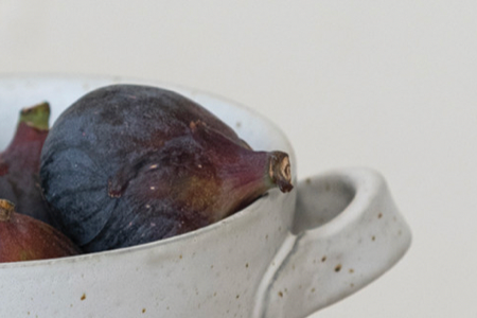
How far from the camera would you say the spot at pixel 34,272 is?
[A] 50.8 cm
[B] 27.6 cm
[A] 50.8 cm
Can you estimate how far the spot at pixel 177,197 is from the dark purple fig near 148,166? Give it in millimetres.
10 mm
